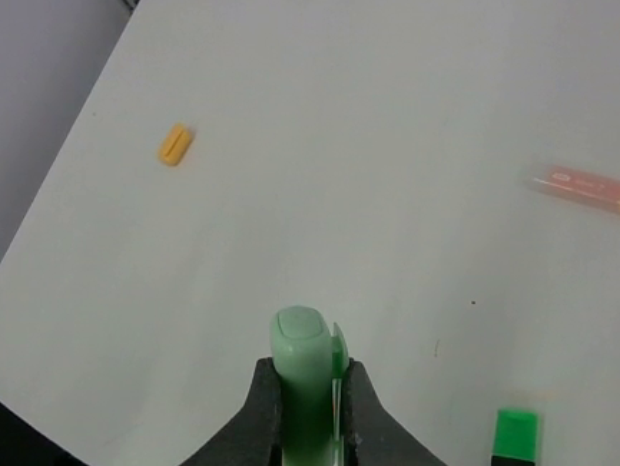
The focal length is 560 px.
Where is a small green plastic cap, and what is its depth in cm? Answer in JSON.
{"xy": [516, 426], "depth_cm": 37.3}
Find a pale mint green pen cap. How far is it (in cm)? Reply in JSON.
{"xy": [308, 356], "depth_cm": 12.7}
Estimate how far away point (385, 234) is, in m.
0.481
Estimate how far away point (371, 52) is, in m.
0.570
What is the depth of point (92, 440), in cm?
50.5
